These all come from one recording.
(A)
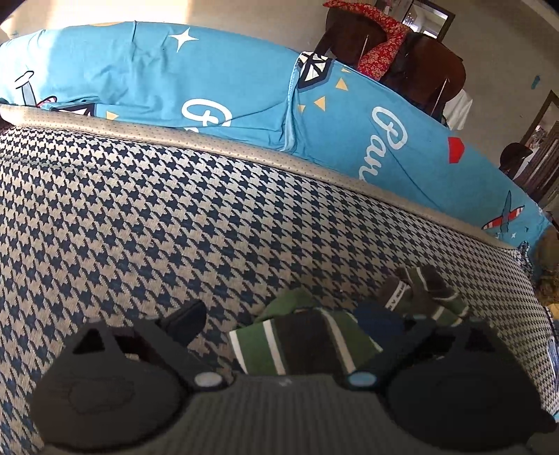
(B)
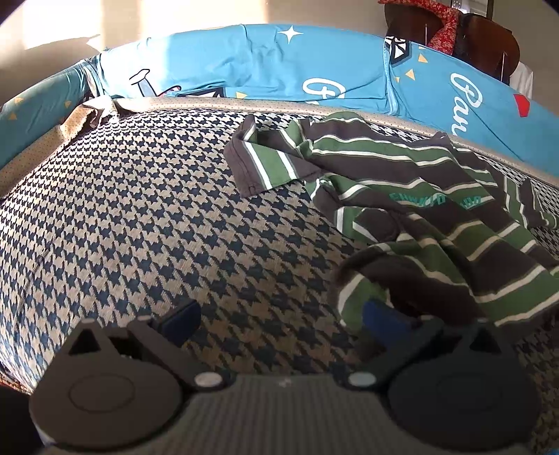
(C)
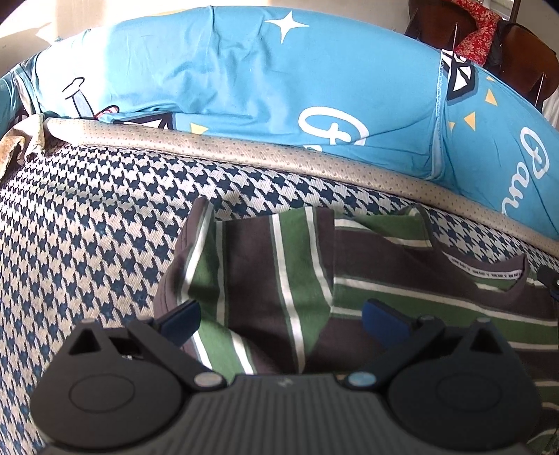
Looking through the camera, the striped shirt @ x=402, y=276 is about eight inches away.
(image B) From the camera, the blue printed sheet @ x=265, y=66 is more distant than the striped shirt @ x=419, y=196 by five inches.
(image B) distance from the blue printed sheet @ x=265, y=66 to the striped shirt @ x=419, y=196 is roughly fourteen inches
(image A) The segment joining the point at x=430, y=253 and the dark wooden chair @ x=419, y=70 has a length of thirty-nine inches.
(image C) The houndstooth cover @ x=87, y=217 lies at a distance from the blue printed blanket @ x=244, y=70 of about nine inches.
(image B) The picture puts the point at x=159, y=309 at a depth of seven inches.
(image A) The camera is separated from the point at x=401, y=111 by fifteen inches.
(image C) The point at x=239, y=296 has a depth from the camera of seven inches.
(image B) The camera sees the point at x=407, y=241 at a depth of eight inches.
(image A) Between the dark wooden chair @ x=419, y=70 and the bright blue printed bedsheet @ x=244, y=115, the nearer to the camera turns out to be the bright blue printed bedsheet.
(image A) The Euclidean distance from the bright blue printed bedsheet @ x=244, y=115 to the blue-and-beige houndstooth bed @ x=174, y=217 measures eight inches.
